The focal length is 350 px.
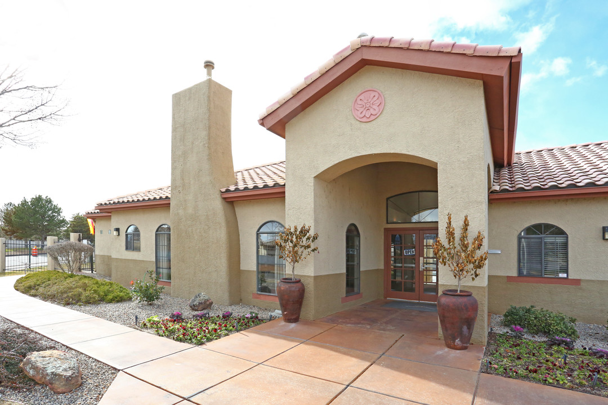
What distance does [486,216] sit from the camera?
21.9 feet

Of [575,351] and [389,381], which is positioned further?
[575,351]

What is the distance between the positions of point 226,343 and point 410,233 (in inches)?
256

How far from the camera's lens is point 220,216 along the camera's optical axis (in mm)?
10258

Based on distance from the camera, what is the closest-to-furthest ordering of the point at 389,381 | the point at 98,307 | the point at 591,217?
the point at 389,381 → the point at 591,217 → the point at 98,307

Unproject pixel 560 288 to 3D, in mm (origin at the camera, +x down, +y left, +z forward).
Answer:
(2021, -6012, 8297)

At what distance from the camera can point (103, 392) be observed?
4703mm

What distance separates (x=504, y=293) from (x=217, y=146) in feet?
28.8

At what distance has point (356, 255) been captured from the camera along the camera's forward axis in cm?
1016

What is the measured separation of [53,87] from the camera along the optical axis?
23.4ft

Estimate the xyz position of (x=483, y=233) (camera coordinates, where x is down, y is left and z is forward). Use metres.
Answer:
(0.57, -3.25, 6.44)

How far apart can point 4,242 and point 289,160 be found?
1936cm

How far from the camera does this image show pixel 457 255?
6.42 meters

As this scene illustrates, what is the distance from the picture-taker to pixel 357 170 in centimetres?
1033

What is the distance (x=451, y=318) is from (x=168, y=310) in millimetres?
7207

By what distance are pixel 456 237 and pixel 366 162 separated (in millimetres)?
2634

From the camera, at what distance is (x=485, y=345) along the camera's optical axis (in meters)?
6.44

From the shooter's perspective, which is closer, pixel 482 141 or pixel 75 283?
pixel 482 141

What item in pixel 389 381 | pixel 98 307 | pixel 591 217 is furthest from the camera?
pixel 98 307

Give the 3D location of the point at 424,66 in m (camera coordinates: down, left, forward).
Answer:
(-2.69, -2.39, 7.02)

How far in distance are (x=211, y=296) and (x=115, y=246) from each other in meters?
6.63

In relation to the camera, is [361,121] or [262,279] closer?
[361,121]

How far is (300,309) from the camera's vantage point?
826cm
